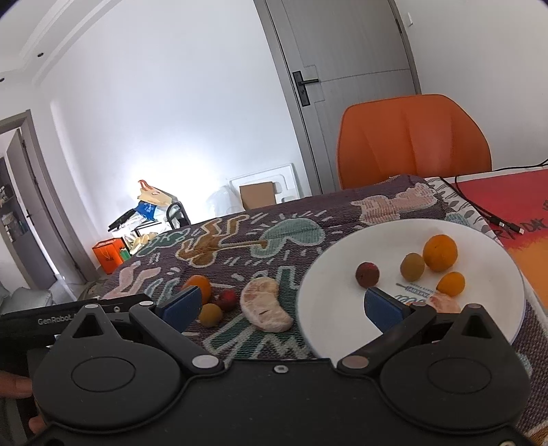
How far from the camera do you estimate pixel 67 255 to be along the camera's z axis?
213.2 centimetres

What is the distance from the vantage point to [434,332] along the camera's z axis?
0.241ft

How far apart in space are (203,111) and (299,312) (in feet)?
5.629

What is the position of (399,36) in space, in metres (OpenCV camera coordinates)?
(0.752, -1.229, 1.166)

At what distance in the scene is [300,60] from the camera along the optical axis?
4.417ft

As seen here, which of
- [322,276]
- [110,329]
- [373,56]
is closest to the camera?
[110,329]

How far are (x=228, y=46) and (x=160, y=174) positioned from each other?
1.096 m

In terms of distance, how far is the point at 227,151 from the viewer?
169.0cm

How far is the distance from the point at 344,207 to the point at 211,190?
1575mm

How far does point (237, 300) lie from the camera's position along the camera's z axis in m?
0.297

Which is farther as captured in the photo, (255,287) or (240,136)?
(240,136)

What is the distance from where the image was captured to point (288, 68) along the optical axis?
54.29 inches

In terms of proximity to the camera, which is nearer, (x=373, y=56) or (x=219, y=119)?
(x=373, y=56)

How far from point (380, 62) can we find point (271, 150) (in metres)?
0.944

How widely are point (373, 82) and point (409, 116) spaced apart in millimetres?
936

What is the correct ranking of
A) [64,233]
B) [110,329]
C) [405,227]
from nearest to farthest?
[110,329], [405,227], [64,233]

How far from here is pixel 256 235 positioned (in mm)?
417

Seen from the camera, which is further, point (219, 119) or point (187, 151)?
point (187, 151)

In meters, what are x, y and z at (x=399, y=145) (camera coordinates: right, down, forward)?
(0.342, -0.239, 0.662)

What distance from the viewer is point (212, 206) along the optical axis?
167.7cm

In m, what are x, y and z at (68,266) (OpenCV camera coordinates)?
(-2.536, 0.463, 2.212)

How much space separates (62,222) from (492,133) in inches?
135.56

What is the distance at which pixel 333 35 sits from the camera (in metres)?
1.240
